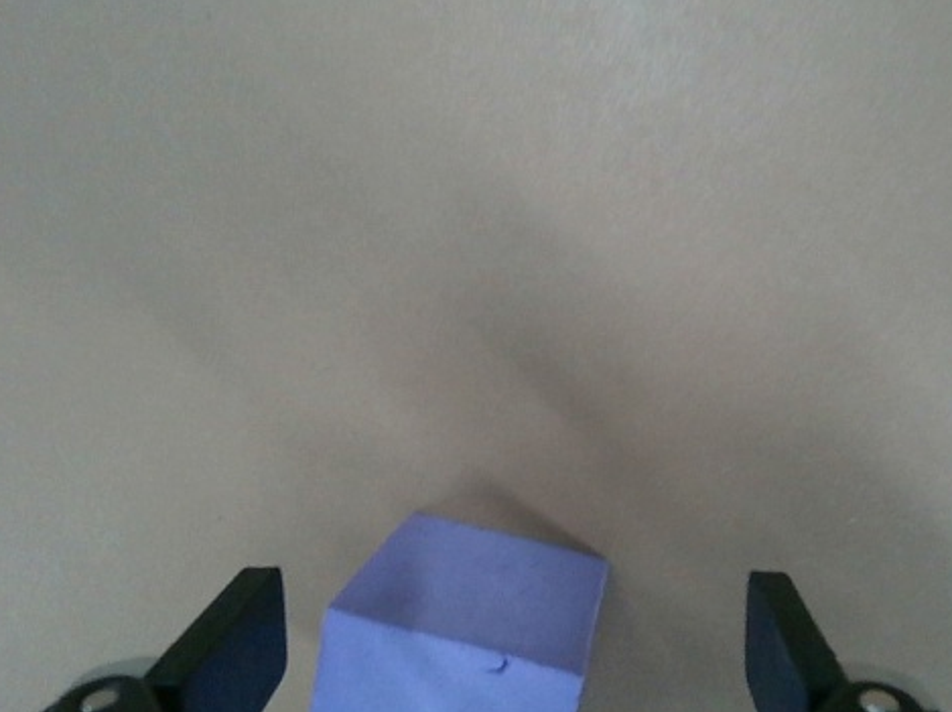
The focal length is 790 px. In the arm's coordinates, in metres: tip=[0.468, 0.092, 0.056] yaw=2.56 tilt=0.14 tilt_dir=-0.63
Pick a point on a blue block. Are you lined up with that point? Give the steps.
Blue block: at (461, 631)
Spot straight below the gripper: (559, 523)
Error right in the image: about -0.015 m
Error up in the image: about -0.009 m
Image right, in the arm's axes = (cos(yaw), sin(yaw)) = (cos(2.56), sin(2.56)) = (-0.836, 0.549)
Image up, in the arm's axes = (-sin(yaw), cos(yaw)) = (-0.549, -0.836)
Move = error right * image right + error up * image up = -0.015 * (-0.836, 0.549) + (-0.009) * (-0.549, -0.836) = (0.017, -0.001) m
Goal = tip + move = (0.468, 0.092) + (0.017, -0.001) = (0.485, 0.091) m
Distance to move = sqrt(0.017^2 + (-0.001)^2) = 0.017 m
Lined up (within 0.02 m)? 0.017 < 0.02, so yes
